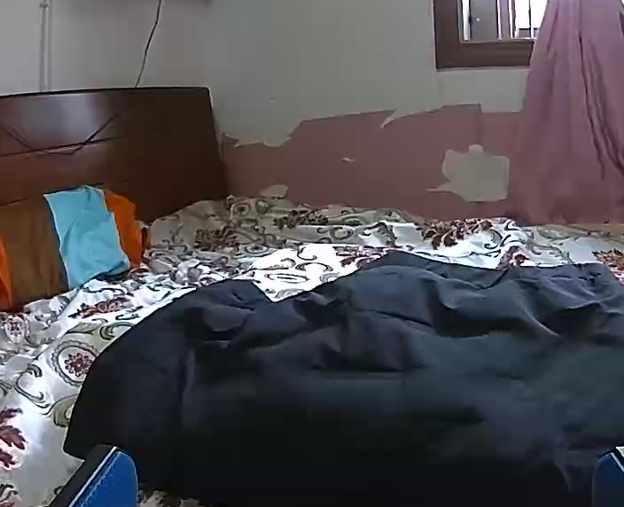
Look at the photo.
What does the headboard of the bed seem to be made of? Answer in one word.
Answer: Wood
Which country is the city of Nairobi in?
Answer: Kenya
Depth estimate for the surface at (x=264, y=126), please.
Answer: 191 centimeters
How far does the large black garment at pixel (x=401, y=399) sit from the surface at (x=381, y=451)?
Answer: 4 centimeters
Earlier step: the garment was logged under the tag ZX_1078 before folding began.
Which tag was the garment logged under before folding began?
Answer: The garment was logged under the tag ZX_1078.
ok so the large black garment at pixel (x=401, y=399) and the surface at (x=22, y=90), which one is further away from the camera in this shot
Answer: the surface at (x=22, y=90)
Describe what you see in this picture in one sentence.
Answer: A large dark garment is spread over a bed with patterned bedding, with a brown headboard, a colourful striped pillow or cloth, a peeling wall and a pink curtain behind it.
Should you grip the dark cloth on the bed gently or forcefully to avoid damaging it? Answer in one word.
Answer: Gently
